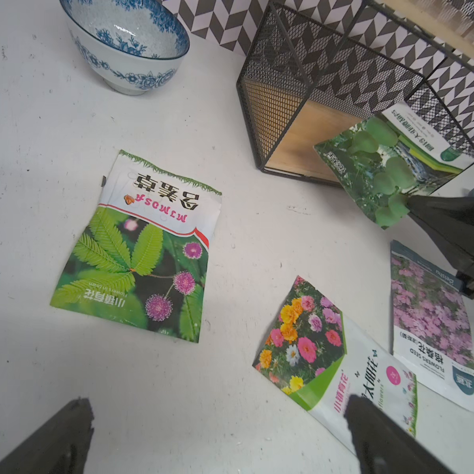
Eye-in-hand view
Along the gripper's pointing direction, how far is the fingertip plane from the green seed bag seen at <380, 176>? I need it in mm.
232 millimetres
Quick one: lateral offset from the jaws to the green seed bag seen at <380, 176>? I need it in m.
0.199 metres right
